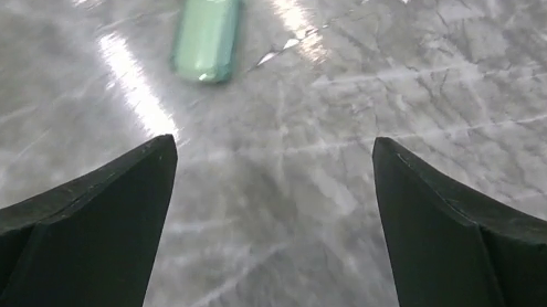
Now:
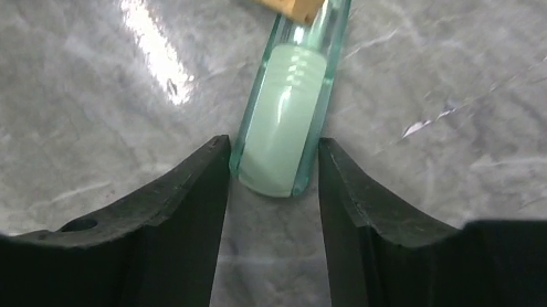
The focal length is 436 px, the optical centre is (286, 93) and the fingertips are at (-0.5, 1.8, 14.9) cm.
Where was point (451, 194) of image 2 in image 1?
[298, 107]
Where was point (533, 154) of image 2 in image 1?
[358, 73]
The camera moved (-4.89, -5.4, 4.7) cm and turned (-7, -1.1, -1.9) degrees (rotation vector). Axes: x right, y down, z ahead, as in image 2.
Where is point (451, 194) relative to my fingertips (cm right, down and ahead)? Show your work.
In image 1: (298, 107)
Lens distortion: small
Without the rotation = (298, 107) rotated by (7, 1.1, 1.9) degrees = (307, 54)
Parallax in x = 307 - 451 = -144 px
Pixels from centre = 307 - 286 = 21 px
Depth = (focal length * move right - pixels from centre * move ahead) / parallax = (436 * (-4.89) - 21 * 4.7) / (-144) = (-2132.04 - 98.7) / (-144) = -2230.74 / (-144) = 15.5 cm
Right of the camera = (x - centre x) * depth / focal length = (451 - 286) * 15.5 / 436 = 5.9 cm
Down from the camera = (y - centre y) * depth / focal length = (194 - 93) * 15.5 / 436 = 3.6 cm
Offset = (right, down, depth) - fingertips = (5.9, 3.6, 15.5) - (-0.5, 1.8, 14.9) = (6.4, 1.8, 0.6) cm
Is that point where the fingertips would close? no
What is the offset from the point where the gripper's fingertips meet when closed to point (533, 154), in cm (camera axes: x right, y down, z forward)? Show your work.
In image 1: (358, 73)
Lens distortion: small
Without the rotation = (358, 73) rotated by (7, 1.1, 1.9) degrees = (369, 21)
Parallax in x = 369 - 533 = -164 px
Pixels from centre = 369 - 286 = 83 px
Depth = (focal length * move right - pixels from centre * move ahead) / parallax = (436 * (-4.89) - 83 * 4.7) / (-164) = (-2132.04 - 390.1) / (-164) = -2522.14 / (-164) = 15.4 cm
Right of the camera = (x - centre x) * depth / focal length = (533 - 286) * 15.4 / 436 = 8.7 cm
Down from the camera = (y - centre y) * depth / focal length = (154 - 93) * 15.4 / 436 = 2.2 cm
Offset = (right, down, depth) - fingertips = (8.7, 2.2, 15.4) - (-0.5, 1.8, 14.9) = (9.2, 0.4, 0.5) cm
Is that point where the fingertips would close? no
